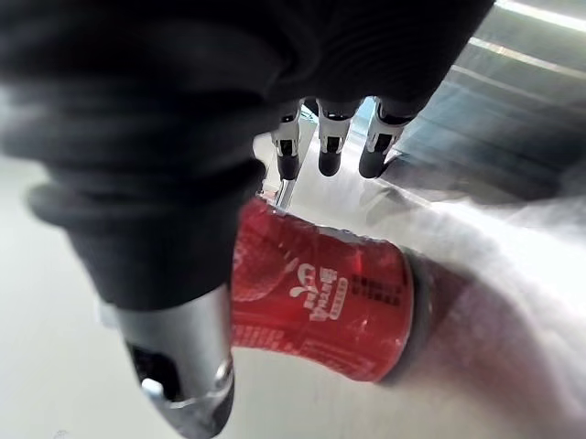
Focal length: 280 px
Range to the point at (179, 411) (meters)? 0.076
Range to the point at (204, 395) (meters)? 0.077
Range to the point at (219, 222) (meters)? 0.061
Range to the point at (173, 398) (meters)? 0.074
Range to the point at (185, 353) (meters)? 0.071
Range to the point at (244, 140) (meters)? 0.057
